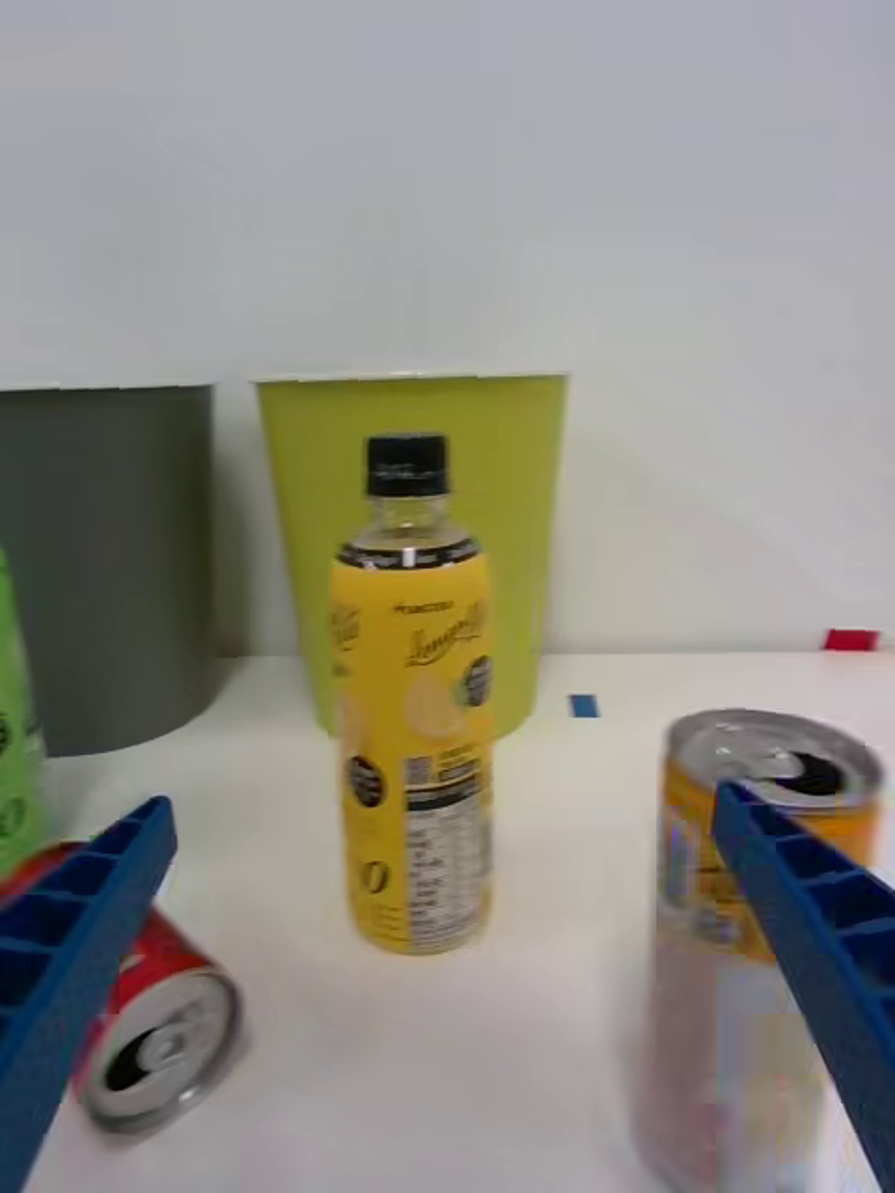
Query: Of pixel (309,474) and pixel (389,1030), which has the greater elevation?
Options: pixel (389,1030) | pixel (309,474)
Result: pixel (309,474)
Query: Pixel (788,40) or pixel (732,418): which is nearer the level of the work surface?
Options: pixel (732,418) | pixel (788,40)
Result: pixel (732,418)
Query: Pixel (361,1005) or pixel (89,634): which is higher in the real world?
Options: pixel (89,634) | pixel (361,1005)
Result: pixel (89,634)
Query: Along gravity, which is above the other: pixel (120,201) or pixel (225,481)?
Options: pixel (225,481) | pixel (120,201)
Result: pixel (120,201)
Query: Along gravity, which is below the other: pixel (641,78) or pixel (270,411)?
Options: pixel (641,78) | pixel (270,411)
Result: pixel (270,411)
